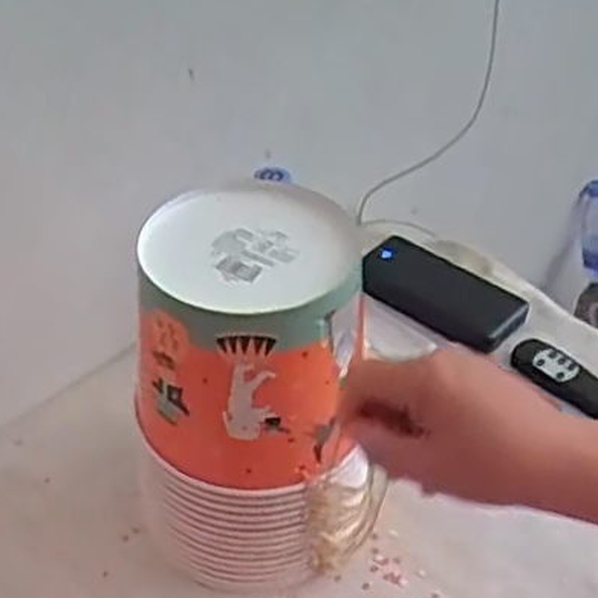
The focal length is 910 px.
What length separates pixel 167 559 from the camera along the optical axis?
65.0 centimetres

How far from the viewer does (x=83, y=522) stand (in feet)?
2.20

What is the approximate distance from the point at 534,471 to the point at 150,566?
337mm

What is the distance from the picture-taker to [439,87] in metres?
1.17

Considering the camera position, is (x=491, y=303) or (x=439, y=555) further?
(x=491, y=303)

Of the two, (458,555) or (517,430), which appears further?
(458,555)

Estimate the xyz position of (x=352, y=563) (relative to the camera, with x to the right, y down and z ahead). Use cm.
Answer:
(3.9, 19.3, 65.4)

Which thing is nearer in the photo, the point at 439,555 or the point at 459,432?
the point at 459,432

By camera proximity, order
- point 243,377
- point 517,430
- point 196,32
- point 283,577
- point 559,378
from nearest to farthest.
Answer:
point 517,430
point 243,377
point 283,577
point 559,378
point 196,32

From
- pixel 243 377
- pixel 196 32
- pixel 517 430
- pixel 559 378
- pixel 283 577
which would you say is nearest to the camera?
pixel 517 430

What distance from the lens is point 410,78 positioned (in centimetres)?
115.2

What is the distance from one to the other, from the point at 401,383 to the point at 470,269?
0.48 meters

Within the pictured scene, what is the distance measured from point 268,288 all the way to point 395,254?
39.0 centimetres

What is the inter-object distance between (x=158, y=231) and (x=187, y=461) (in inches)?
5.65

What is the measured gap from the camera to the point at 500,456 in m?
0.42

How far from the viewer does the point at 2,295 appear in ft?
2.90

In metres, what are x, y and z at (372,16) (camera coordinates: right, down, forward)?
(0.080, -0.312, 1.045)

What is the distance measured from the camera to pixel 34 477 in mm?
695

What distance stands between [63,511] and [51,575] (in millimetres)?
53

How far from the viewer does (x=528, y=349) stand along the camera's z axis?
81.8cm

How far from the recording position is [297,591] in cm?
63.2

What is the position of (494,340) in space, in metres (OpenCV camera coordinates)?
(0.177, 0.039, 0.843)

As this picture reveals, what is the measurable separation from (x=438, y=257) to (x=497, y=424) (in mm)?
494
